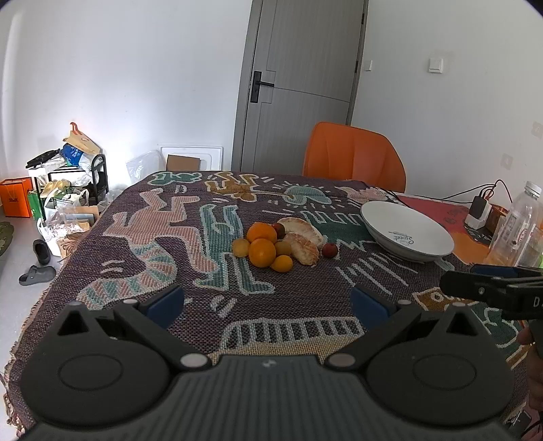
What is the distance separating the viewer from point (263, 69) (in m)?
1.531

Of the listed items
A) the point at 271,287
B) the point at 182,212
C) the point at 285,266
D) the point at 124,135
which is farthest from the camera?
the point at 124,135

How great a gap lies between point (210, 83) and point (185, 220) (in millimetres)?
1508

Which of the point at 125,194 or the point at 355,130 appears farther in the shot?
the point at 355,130

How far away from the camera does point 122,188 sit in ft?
5.742

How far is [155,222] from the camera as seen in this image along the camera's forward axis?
390 mm

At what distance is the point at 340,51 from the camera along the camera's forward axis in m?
1.522

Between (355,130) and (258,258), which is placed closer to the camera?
(258,258)

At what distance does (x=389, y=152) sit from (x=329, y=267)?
0.838m

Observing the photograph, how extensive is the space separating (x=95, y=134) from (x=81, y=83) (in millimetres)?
442

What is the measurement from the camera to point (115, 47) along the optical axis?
3.963 ft

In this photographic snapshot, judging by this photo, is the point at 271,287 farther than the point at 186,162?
No

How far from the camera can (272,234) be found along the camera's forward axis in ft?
1.177

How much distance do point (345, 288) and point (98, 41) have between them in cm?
212.6

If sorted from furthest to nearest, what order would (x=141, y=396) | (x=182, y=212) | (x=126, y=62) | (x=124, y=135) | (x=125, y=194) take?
(x=124, y=135) → (x=126, y=62) → (x=125, y=194) → (x=182, y=212) → (x=141, y=396)

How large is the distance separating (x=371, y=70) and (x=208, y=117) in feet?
4.050

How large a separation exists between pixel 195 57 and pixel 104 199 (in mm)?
1222

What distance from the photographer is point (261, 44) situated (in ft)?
4.699

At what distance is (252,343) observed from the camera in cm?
22.8

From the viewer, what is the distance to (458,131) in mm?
854

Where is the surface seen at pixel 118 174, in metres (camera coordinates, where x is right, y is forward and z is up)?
(-1.167, 1.694, 0.407)

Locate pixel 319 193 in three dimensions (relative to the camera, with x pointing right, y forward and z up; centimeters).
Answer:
(12.0, 59.1, 8.0)

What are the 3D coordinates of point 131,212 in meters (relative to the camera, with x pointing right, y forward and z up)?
(-0.250, 0.411, 0.026)
